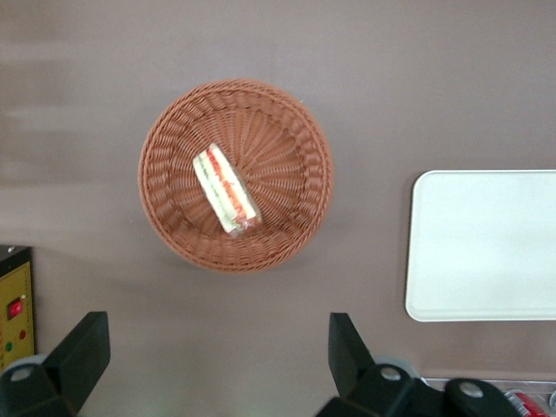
Operator: What's the straight-line gap from fingertip to the sandwich seen at 225,190?
(A) 367 mm
(B) 1692 mm
(C) 788 mm
Robot: (A)
